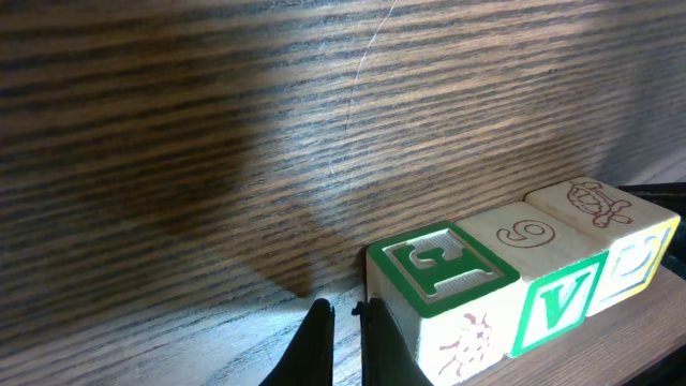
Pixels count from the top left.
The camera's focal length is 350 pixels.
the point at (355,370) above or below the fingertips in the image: Below.
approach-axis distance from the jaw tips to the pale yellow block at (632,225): 0.7 inches.
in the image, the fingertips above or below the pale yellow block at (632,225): Below.
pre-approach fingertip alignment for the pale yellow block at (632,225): 3.4 inches right, 0.7 inches up.
